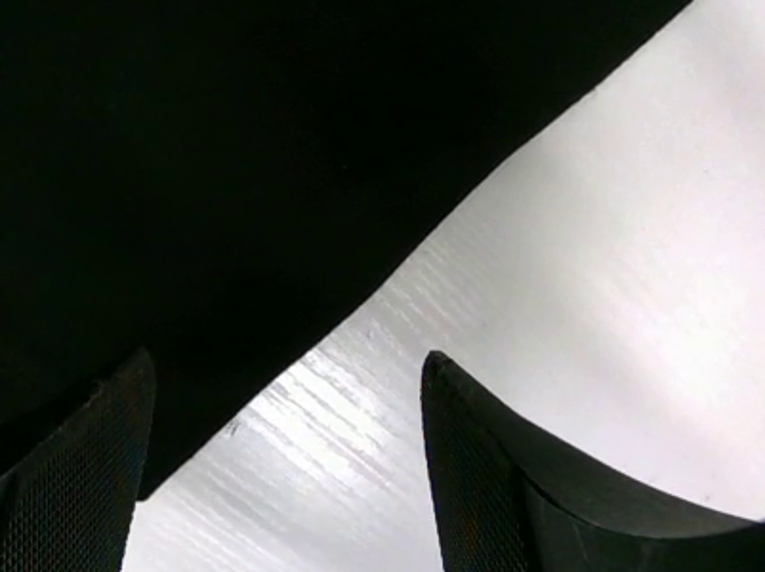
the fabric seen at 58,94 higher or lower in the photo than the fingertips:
higher
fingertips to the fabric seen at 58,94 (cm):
7.3
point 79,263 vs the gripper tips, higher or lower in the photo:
higher
